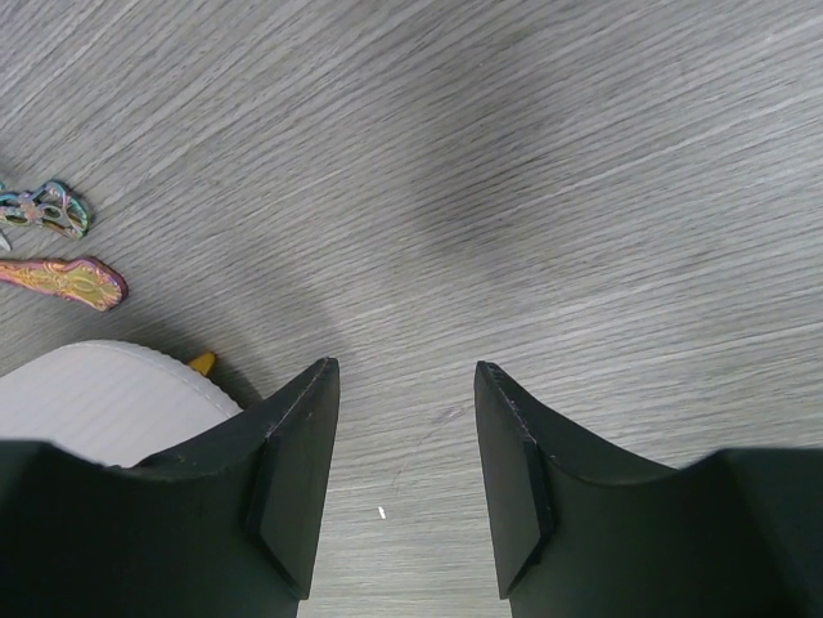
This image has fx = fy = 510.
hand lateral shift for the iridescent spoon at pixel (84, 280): left: 0.149 metres
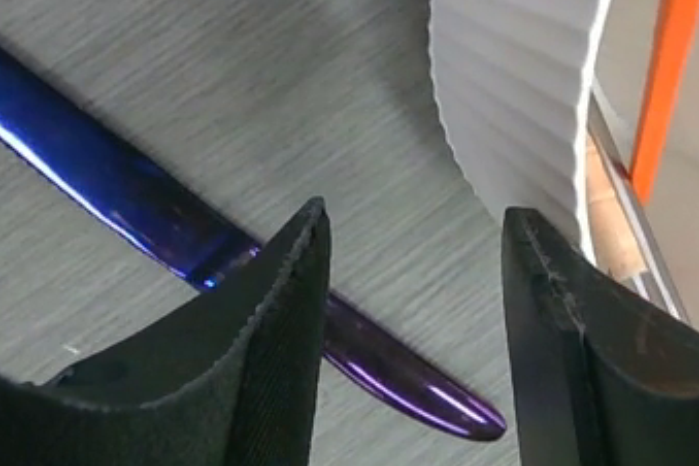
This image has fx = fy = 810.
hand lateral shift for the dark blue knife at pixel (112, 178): left: 0.075 metres
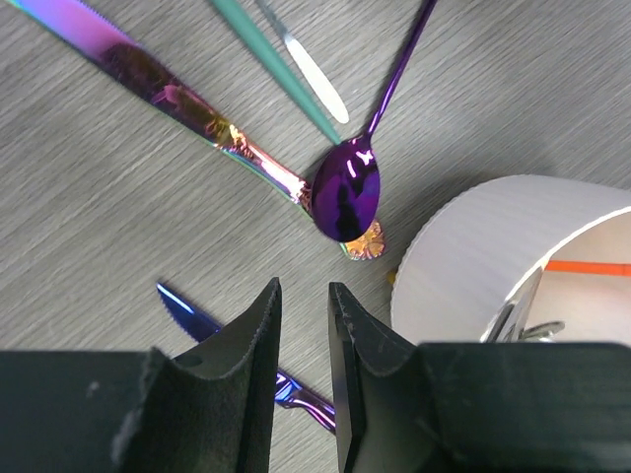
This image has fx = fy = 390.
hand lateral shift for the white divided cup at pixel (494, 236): right: 0.080 metres
